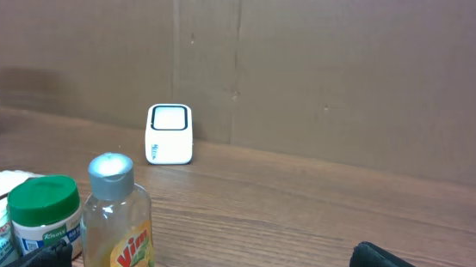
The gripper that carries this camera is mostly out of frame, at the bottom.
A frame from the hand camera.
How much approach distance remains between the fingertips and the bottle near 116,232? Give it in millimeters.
96 millimeters

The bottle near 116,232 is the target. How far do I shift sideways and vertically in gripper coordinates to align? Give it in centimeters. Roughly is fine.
Left: 8 centimeters, down: 7 centimeters

